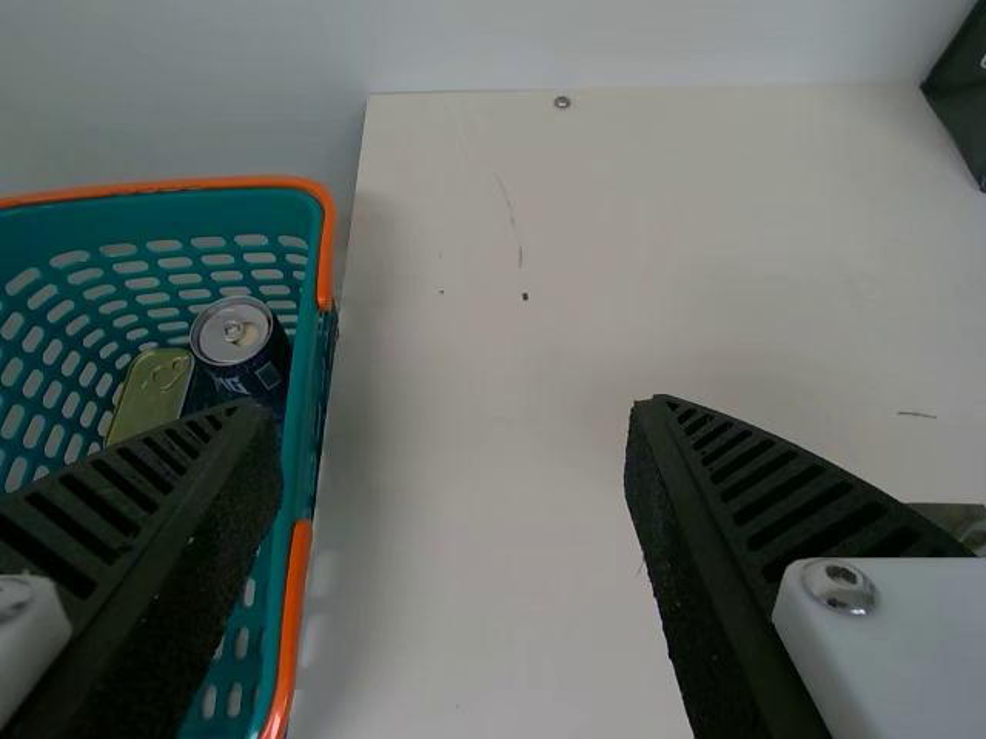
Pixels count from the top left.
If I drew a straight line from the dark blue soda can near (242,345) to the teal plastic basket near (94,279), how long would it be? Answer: 18.1 centimetres
